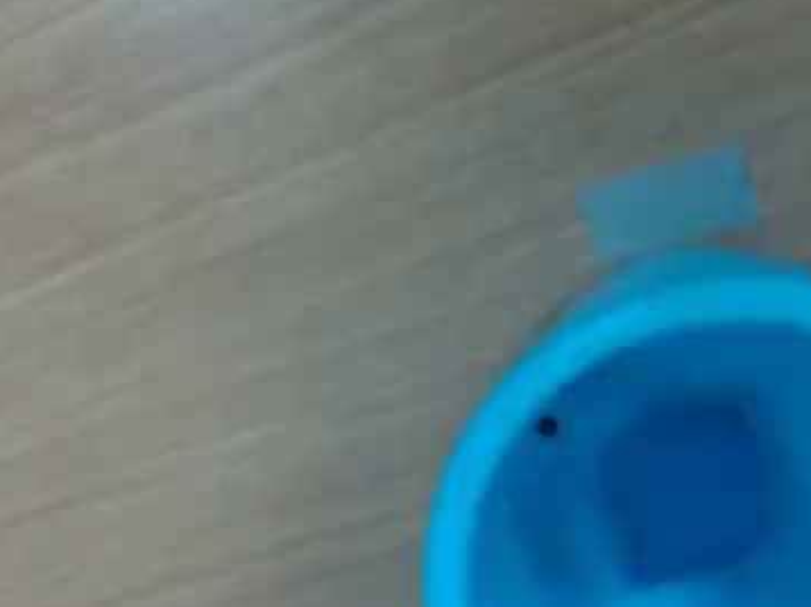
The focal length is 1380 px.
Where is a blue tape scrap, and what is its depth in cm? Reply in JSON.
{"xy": [662, 207], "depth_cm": 27.4}
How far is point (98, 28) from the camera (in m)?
0.27
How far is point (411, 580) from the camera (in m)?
0.30
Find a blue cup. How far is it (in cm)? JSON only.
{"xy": [748, 565], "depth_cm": 28.8}
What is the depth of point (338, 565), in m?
0.30
